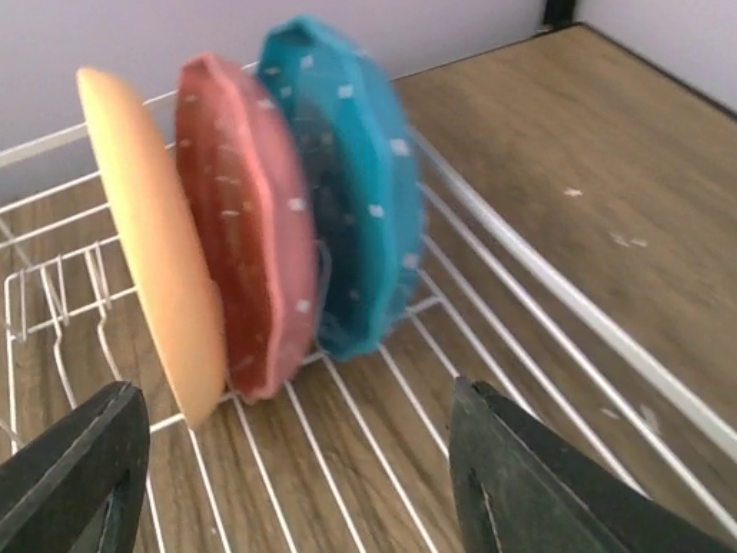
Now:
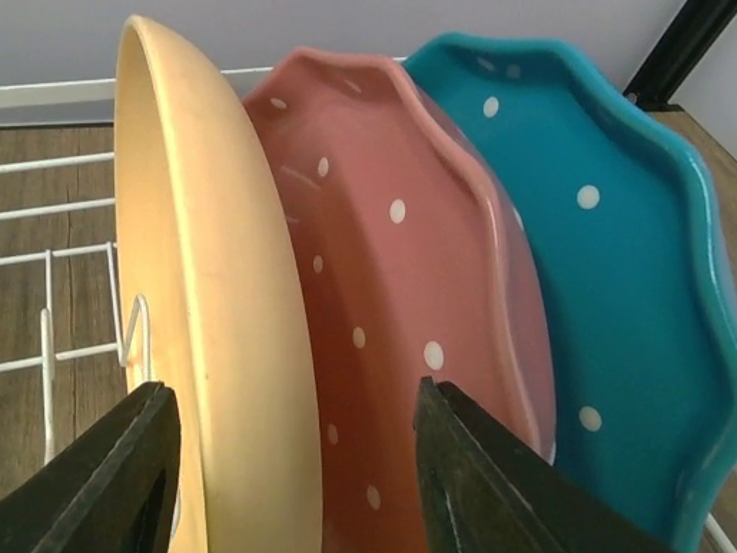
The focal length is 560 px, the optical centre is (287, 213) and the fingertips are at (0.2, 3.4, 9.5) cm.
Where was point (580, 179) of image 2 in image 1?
[338, 85]
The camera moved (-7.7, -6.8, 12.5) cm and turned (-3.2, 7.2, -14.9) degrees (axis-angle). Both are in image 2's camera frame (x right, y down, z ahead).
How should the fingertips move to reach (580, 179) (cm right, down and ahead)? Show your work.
In image 1: (338, 85)
Lens distortion: small
Corrected for the turn = (338, 85) rotated by (3.2, -7.2, 14.9) degrees = (304, 62)
Parallax in x = 304 - 580 = -276 px
Pixels from centre = 304 - 287 = 17 px
Depth = (focal length · move right - pixels from centre · move ahead) / parallax = (560 · (-7.7) - 17 · 12.5) / (-276) = (-4312 - 212.5) / (-276) = -4524.5 / (-276) = 16.4 cm
Right of the camera = (x - centre x) · depth / focal length = (580 - 287) · 16.4 / 560 = 8.6 cm
Down from the camera = (y - centre y) · depth / focal length = (179 - 213) · 16.4 / 560 = -1.0 cm
Offset = (right, down, depth) - fingertips = (8.6, -1.0, 16.4) - (0.2, 3.4, 9.5) = (8.4, -4.4, 6.9) cm
Between the fingers? no
